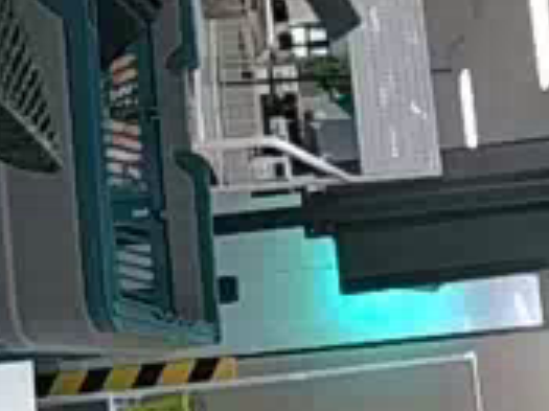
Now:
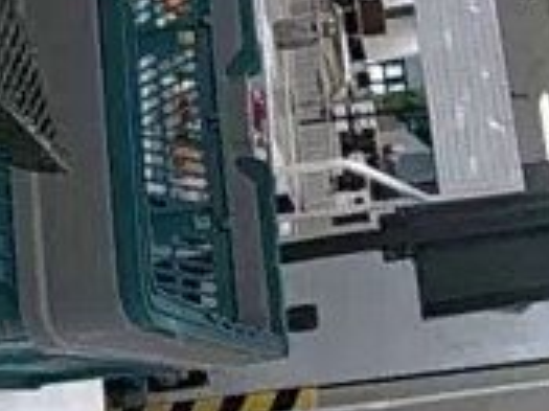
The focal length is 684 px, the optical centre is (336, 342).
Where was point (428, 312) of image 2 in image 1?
[346, 287]
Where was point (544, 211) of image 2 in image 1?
[459, 197]
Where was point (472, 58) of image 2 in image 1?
[397, 39]
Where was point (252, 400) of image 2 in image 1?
[170, 368]
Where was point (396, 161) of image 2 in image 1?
[318, 128]
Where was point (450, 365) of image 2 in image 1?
[366, 338]
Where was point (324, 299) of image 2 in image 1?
[245, 272]
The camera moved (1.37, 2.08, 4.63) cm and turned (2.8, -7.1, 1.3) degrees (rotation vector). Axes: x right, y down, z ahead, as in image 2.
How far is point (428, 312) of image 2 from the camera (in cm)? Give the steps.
In image 1: (346, 287)
Lens distortion: small
Without the rotation = (346, 287) rotated by (-2.8, 7.1, -1.3) degrees = (430, 319)
Disparity in y = 319 - 312 = 7 px, too small to triangulate
Depth by eye ≈ 168.8 cm
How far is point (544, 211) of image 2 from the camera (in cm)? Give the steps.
In image 1: (459, 197)
Lens distortion: small
Without the rotation = (459, 197) rotated by (-2.8, 7.1, -1.3) degrees = (544, 224)
Disparity in y = 224 - 211 = 13 px
Pixels from centre = 224 - 342 = -118 px
Depth = (focal length · move down - pixels from centre · move ahead) / disparity = (684 · 2.08 - (-118) · 4.63) / 13 = (1422.72 - (-546.34)) / 13 = 1969.06 / 13 = 151.5 cm
